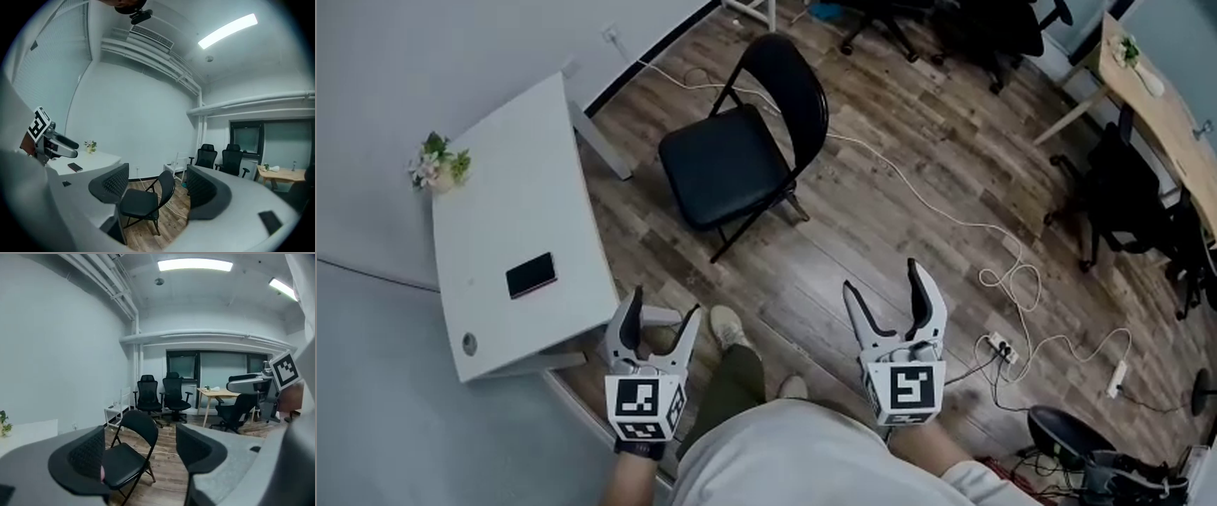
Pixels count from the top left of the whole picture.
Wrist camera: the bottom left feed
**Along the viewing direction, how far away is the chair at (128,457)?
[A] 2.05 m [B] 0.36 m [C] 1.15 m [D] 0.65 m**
[D]

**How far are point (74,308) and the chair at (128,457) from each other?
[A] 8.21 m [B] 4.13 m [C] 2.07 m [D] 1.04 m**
[C]

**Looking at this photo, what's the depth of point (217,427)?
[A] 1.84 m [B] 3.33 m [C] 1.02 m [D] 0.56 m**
[A]

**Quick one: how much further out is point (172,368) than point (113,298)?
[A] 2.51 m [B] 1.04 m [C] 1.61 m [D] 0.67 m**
[C]

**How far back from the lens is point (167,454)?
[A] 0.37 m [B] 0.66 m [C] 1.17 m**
[C]

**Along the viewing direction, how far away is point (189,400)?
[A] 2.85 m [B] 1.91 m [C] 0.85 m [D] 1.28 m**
[A]

